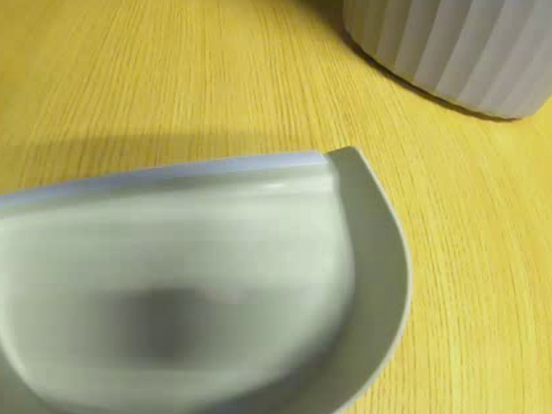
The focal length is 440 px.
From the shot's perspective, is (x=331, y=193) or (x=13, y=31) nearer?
(x=331, y=193)

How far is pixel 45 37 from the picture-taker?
332 mm

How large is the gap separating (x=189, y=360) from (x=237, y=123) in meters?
0.173

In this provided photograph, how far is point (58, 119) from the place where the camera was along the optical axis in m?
0.264

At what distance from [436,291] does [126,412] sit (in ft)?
0.567

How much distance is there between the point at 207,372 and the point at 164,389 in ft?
0.066

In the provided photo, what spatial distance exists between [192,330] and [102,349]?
0.042 meters

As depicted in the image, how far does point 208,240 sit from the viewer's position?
0.643 ft

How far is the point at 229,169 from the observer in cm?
20.3

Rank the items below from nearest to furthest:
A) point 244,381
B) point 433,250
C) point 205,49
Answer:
1. point 244,381
2. point 433,250
3. point 205,49

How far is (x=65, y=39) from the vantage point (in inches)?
12.98

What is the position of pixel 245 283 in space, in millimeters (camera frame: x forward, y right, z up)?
(187, -13, -39)

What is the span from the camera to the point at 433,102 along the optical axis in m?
0.317

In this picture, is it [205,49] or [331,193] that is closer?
[331,193]

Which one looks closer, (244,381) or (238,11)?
(244,381)

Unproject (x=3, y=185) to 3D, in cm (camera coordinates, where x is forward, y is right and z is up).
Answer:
(22.6, -16.7, 2.2)

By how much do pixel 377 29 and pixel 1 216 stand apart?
0.297m

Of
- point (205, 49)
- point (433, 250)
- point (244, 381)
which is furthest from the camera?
point (205, 49)

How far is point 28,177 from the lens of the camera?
0.232 metres

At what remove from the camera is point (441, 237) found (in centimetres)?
24.1

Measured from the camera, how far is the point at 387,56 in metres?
0.307

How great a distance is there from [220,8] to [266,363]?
0.359 meters

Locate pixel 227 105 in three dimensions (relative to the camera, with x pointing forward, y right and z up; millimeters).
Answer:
(284, -29, 79)
